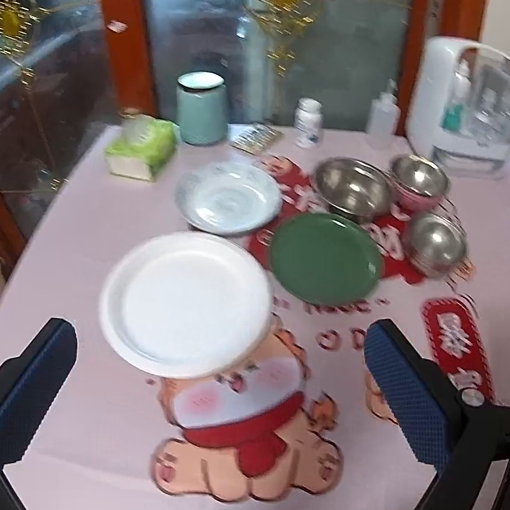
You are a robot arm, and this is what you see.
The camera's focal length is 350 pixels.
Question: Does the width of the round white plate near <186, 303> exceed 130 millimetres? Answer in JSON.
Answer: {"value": true}

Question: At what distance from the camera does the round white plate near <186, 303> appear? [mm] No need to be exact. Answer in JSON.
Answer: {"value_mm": 463}

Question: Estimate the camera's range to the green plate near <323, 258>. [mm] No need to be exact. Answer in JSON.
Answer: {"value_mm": 502}

